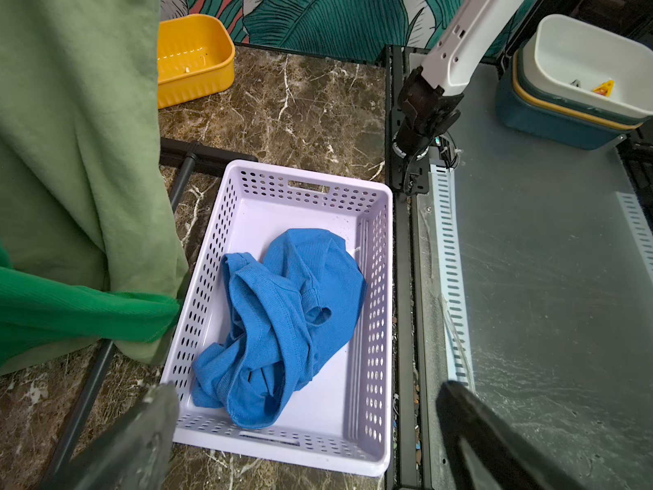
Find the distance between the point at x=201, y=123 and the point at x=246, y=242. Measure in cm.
Roughly 27.1 centimeters
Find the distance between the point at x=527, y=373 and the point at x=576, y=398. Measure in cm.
Roughly 7.0 centimeters
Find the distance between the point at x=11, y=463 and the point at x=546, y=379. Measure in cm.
Roughly 71.3 centimeters
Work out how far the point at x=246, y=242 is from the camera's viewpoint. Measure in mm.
Roughly 449 millimeters
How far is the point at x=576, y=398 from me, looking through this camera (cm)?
Roughly 43.2 centimeters
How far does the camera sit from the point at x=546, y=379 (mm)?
Roughly 436 millimeters
